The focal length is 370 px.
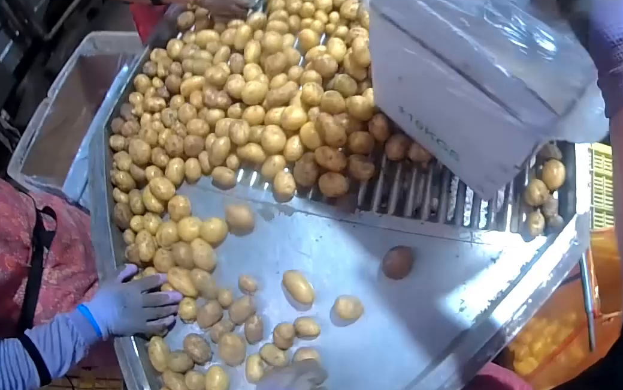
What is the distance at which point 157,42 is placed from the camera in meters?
0.877

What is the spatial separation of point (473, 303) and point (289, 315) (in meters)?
0.289

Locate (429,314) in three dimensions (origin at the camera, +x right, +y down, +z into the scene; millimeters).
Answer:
(172, 187, 526)

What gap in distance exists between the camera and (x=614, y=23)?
0.160 meters

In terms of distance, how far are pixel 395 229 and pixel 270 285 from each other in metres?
0.222

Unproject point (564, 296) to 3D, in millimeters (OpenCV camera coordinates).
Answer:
(767, 347, 933)

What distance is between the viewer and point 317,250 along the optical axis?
595 mm

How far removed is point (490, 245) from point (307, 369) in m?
0.346

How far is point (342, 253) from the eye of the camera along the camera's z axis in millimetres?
584

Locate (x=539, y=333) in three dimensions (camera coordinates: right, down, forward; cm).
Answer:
(63.3, 42.9, 87.6)

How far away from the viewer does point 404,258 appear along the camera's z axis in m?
0.524

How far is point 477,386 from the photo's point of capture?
1.433 ft

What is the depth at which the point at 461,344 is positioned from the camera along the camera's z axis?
17.91 inches

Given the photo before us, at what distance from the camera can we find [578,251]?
0.462 meters

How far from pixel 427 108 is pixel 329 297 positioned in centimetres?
32.3

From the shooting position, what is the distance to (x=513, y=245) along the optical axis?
52.9 cm
